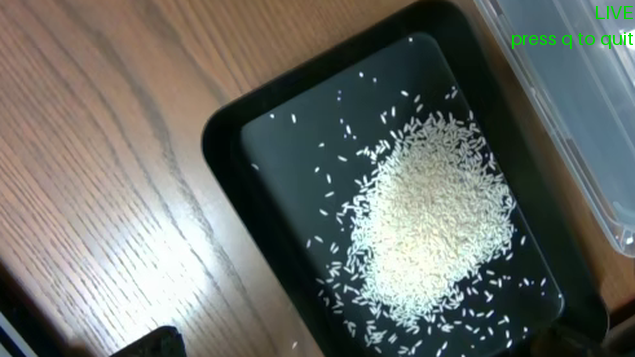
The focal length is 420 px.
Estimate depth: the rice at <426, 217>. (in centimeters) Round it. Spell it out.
thirty centimetres

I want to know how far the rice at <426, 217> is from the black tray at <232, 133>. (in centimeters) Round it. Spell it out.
fifteen centimetres

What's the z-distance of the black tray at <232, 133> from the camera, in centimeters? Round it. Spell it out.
thirty centimetres

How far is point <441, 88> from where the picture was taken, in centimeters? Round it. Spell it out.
thirty centimetres

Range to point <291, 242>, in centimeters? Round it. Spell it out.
thirty-one centimetres

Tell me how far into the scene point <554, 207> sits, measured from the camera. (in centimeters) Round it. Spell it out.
twenty-eight centimetres

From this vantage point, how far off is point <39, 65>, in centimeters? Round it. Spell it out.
thirty centimetres

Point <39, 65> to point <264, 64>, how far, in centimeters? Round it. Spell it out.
fifteen centimetres

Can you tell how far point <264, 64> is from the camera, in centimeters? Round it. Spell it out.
thirty centimetres

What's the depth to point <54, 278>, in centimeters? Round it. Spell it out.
thirty-one centimetres

